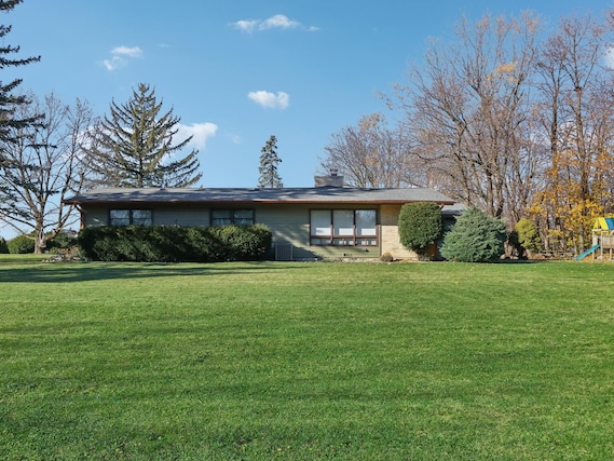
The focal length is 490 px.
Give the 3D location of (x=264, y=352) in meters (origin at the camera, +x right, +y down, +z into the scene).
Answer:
(-0.41, 1.19, 4.76)

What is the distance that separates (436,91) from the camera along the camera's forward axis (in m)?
25.1

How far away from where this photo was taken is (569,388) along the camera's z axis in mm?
3869

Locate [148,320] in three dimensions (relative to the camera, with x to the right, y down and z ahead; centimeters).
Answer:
(-199, 112, 609)

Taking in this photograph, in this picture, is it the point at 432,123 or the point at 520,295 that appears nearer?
the point at 520,295

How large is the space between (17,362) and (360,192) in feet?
60.2

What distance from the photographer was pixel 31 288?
9048mm

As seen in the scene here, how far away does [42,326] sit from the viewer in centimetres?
569

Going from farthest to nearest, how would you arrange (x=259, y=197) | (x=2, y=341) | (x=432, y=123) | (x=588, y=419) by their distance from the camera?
(x=432, y=123)
(x=259, y=197)
(x=2, y=341)
(x=588, y=419)

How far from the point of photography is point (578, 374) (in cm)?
423

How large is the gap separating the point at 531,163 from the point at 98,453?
89.0 feet

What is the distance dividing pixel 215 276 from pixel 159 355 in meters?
7.27

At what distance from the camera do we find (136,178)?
4015 cm

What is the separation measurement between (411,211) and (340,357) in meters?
15.0

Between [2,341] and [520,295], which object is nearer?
[2,341]

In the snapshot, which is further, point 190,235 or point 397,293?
point 190,235

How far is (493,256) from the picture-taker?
17.5 m

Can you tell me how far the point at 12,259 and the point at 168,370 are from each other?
2052 centimetres

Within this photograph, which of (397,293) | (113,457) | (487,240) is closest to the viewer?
(113,457)

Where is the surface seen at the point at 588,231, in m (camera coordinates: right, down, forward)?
(13.08, 0.05, 23.14)

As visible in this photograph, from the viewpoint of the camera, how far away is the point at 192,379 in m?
3.98

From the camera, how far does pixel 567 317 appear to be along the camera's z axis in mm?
6440

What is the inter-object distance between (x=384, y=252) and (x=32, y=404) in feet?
57.4
